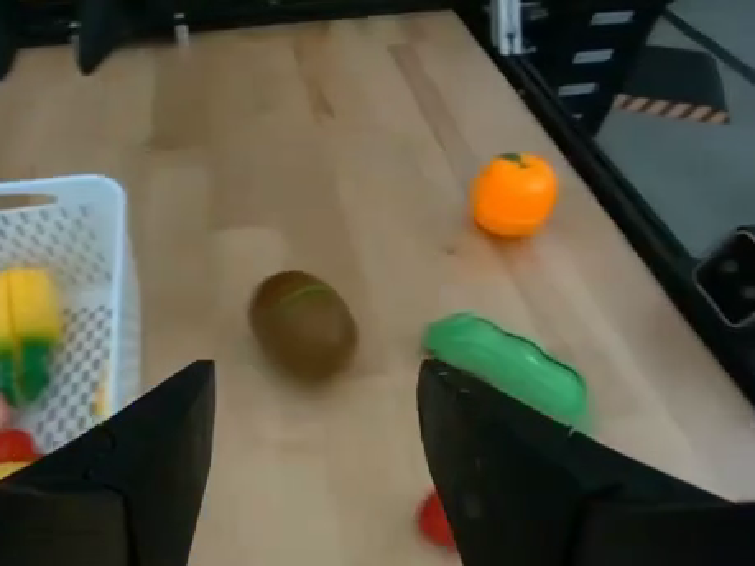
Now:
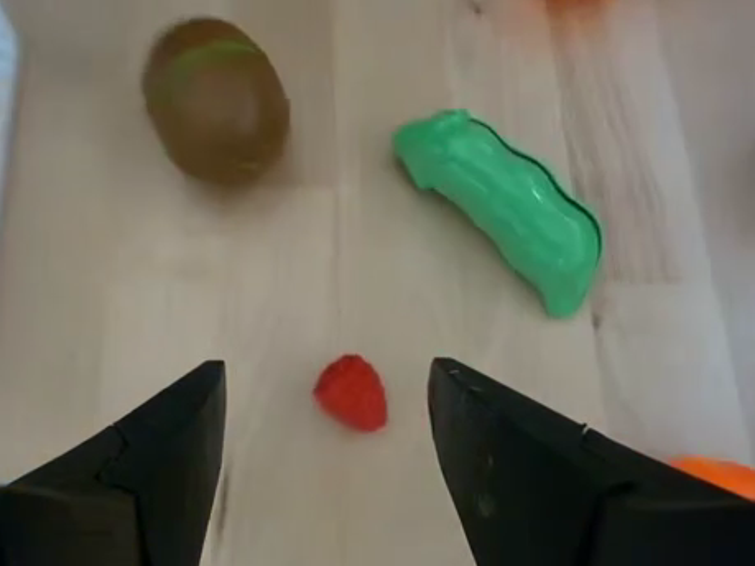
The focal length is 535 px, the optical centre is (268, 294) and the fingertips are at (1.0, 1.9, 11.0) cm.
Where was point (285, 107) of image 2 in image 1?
[353, 323]
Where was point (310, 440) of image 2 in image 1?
[416, 562]
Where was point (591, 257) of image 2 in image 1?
[581, 399]
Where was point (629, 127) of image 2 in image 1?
[572, 314]
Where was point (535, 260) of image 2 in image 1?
[544, 404]
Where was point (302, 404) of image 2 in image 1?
[405, 535]
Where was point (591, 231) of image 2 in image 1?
[576, 381]
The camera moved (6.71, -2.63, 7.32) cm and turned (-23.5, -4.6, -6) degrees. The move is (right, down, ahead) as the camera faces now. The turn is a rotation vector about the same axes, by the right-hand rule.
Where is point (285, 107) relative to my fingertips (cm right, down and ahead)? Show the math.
Same point in image 1: (353, 323)
Lens distortion: small
With the camera's turn undone = (353, 323) rotated by (23.5, 4.6, 6) degrees = (413, 106)
Disparity in x = 413 - 285 = 128 px
Pixels from centre = 413 - 268 = 145 px
Depth = (focal length * move right - pixels from centre * move ahead) / disparity = (535 * 6.71 - 145 * 7.32) / 128 = (3589.85 - 1061.4) / 128 = 2528.45 / 128 = 19.8 cm
Right of the camera = (x - centre x) * depth / focal length = (285 - 268) * 19.8 / 535 = 0.6 cm
Down from the camera = (y - centre y) * depth / focal length = (107 - 294) * 19.8 / 535 = -6.9 cm
From the fingertips = (right, down, depth) - fingertips = (0.6, -6.9, 19.8) - (1.0, 1.9, 11.0) = (-0.4, -8.8, 8.8) cm
Is that point where the fingertips would close? no
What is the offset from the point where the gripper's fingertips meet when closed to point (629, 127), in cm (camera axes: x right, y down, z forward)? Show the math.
Same point in image 1: (572, 314)
Lens distortion: small
With the camera's turn undone = (572, 314) rotated by (23.5, 4.6, 6) degrees = (661, 120)
Disparity in x = 661 - 629 = 32 px
Pixels from centre = 661 - 268 = 393 px
Depth = (focal length * move right - pixels from centre * move ahead) / disparity = (535 * 6.71 - 393 * 7.32) / 32 = (3589.85 - 2876.76) / 32 = 713.09 / 32 = 22.3 cm
Right of the camera ~ 15.3 cm
Down from the camera ~ -7.0 cm
From the fingertips = (right, down, depth) - fingertips = (15.3, -7.0, 22.3) - (1.0, 1.9, 11.0) = (14.3, -8.9, 11.3) cm
Is that point where the fingertips would close? no
